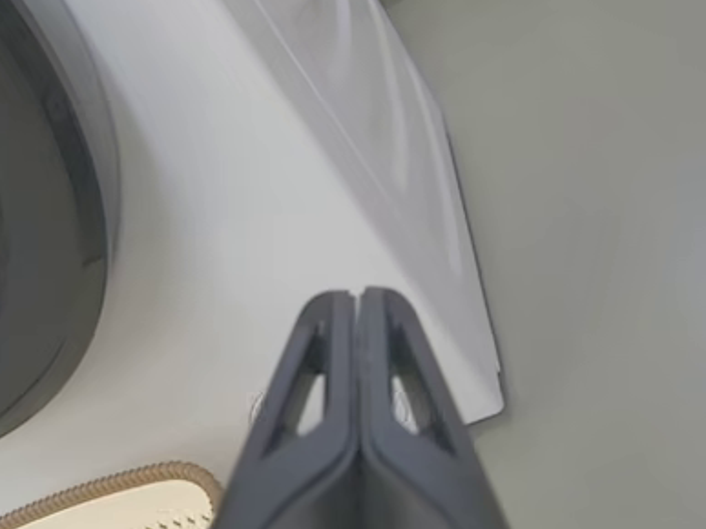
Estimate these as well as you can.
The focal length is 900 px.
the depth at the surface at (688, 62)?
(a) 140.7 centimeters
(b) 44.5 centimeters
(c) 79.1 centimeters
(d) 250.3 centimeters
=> (c)
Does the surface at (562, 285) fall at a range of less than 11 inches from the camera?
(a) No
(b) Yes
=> (a)
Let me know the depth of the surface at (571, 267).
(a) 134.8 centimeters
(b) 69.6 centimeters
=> (b)
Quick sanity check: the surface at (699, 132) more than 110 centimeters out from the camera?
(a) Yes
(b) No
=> (b)
